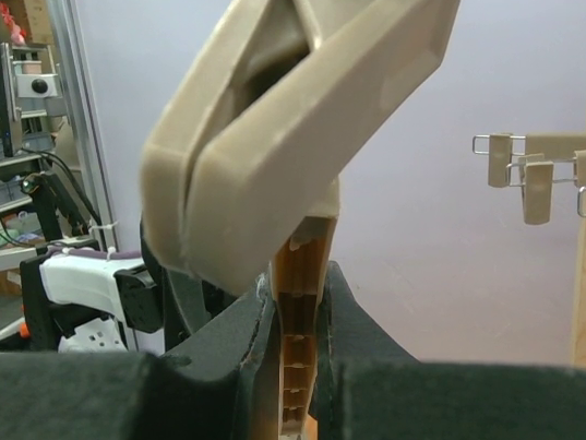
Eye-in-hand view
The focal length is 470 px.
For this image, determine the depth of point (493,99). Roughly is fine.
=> 64 cm
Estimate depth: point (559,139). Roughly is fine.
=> 41 cm
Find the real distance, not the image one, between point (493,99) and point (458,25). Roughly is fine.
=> 11 cm
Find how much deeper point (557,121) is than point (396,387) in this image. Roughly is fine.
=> 60 cm
